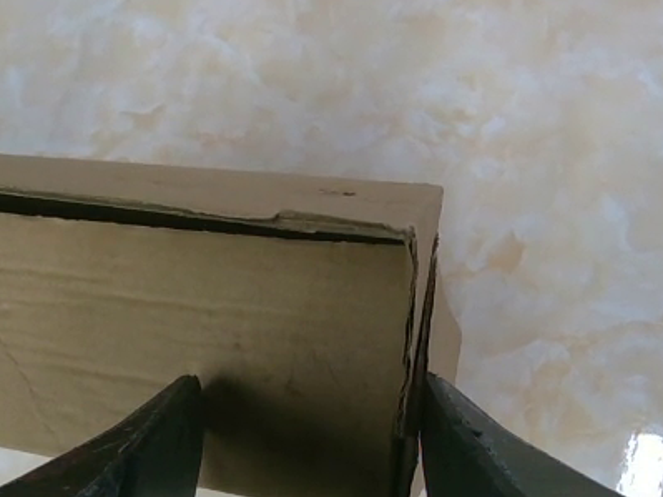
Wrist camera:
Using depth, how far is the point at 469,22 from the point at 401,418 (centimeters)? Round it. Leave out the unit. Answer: 27
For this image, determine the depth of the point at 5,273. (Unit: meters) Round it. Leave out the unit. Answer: 0.15
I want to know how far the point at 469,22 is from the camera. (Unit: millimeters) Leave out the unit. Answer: 347
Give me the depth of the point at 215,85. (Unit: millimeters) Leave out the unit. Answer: 371
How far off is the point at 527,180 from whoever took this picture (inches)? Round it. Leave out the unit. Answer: 13
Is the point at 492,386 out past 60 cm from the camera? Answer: No.
